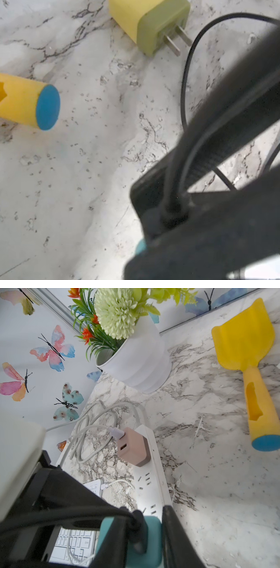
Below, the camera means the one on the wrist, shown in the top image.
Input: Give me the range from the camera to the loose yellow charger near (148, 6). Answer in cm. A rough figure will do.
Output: approx. 21cm
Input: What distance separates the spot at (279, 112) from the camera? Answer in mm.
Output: approx. 59mm
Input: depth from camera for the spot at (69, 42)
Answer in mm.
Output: approx. 223mm
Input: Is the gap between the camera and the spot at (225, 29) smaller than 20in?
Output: yes
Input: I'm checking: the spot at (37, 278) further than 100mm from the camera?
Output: yes
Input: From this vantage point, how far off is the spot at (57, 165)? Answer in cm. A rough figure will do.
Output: approx. 19cm
